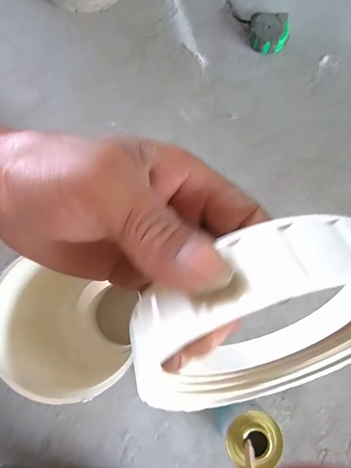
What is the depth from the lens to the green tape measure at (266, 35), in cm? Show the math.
Opposite edges: (268, 12), (268, 54)
Actual size parallel to the image plane ≈ 9.0 cm
Apparent size = 54 - 12 = 42 px
Focal length ≈ 320 px
Depth = focal length × actual size / apparent size = 320 × 9.0 / 42 = 68.6 cm
